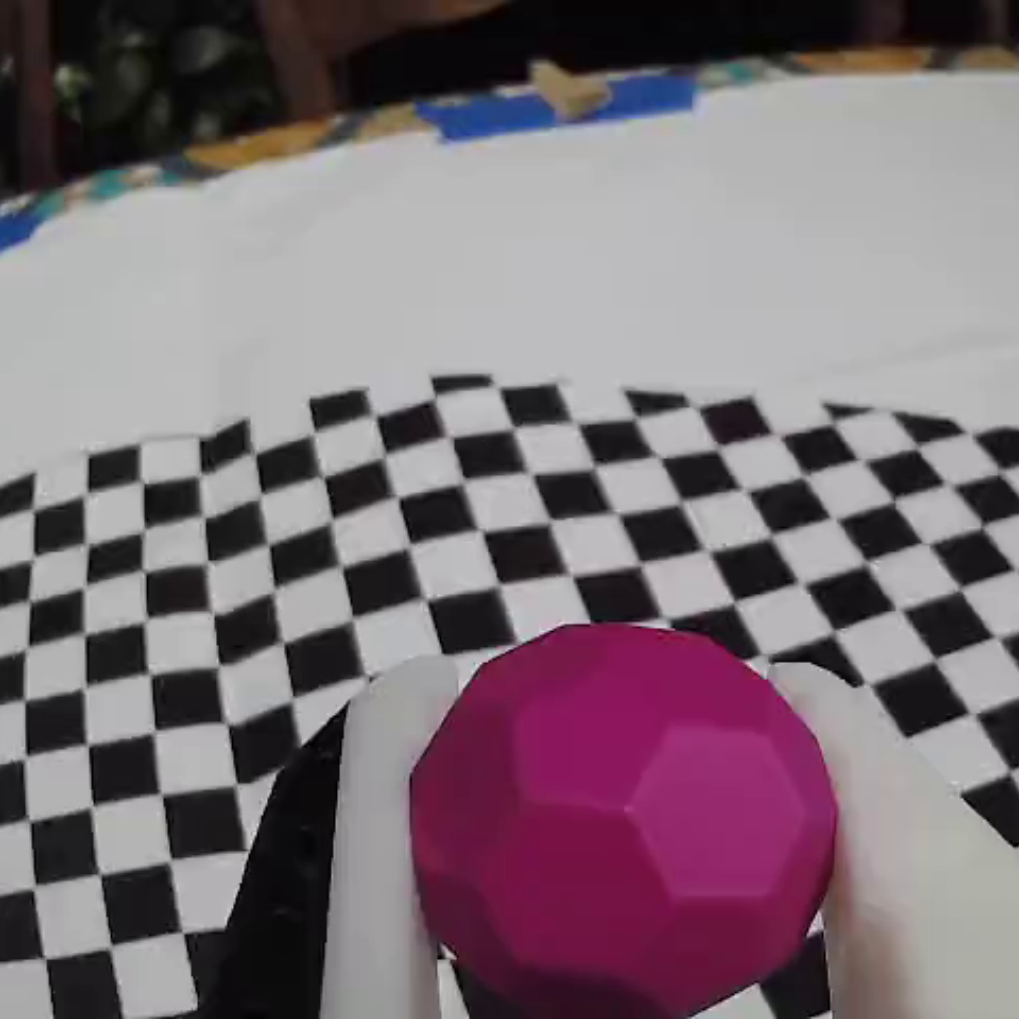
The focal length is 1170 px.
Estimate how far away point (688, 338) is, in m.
0.40
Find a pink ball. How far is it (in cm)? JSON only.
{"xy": [627, 807], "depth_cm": 8.2}
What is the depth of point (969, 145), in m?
0.52
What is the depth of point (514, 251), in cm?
43.7
